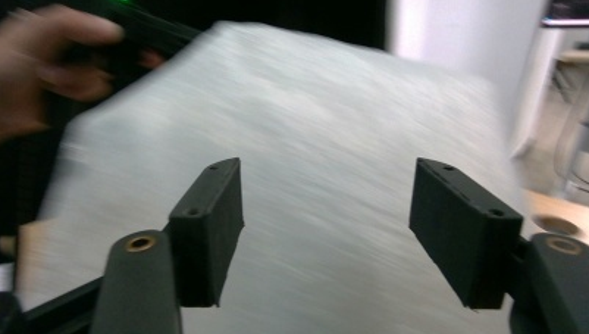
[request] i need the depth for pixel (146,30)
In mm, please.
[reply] about 217 millimeters
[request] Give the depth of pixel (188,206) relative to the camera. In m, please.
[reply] about 0.080 meters
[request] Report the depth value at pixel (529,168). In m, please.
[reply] about 1.902 meters
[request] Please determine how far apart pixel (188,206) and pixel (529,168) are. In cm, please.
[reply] about 233.0 centimeters
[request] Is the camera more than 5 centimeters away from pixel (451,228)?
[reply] yes
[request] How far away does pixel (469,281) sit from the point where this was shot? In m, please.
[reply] about 0.071 meters
